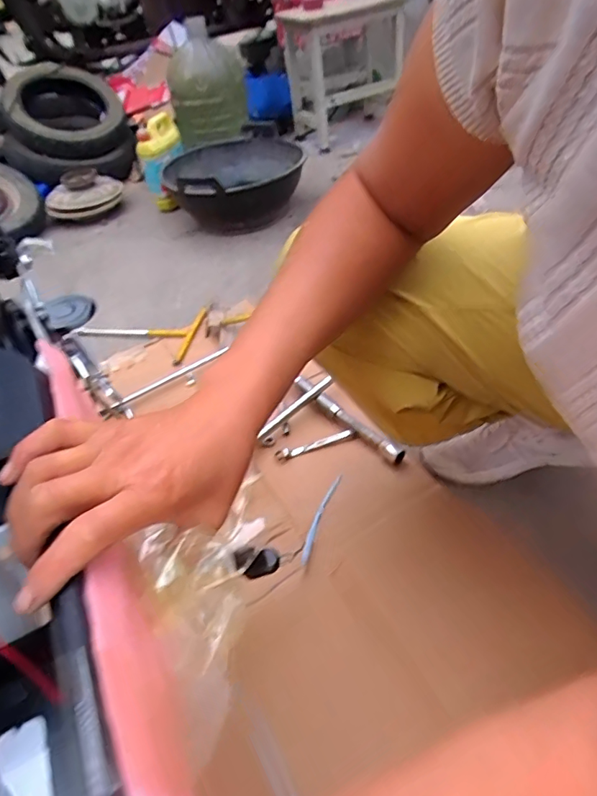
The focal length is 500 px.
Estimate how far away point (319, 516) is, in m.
0.67
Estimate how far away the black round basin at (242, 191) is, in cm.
133.5
